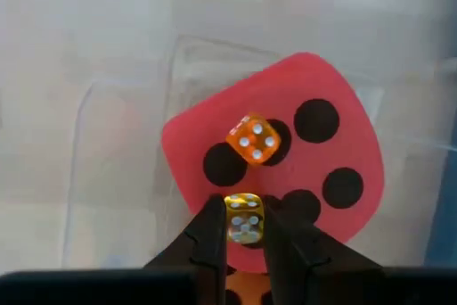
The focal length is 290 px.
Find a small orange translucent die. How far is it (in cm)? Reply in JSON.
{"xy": [253, 141], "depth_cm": 10.8}
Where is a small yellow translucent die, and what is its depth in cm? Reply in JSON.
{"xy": [245, 217], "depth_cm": 9.8}
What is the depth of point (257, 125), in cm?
10.9
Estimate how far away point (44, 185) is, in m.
0.183
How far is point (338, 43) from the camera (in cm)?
18.9
